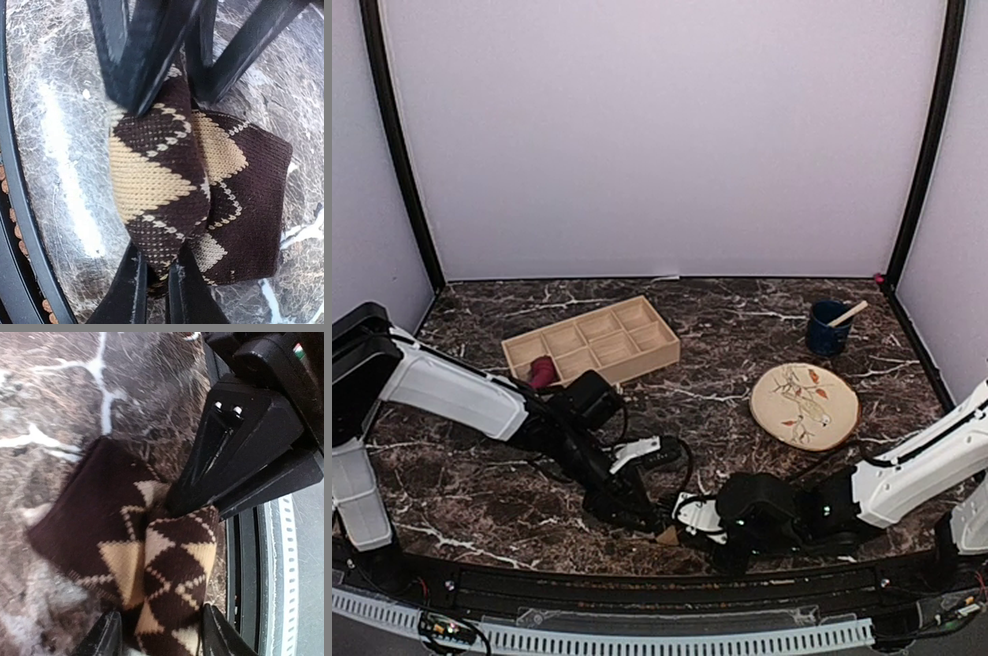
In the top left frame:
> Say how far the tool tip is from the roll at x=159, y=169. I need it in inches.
1.2
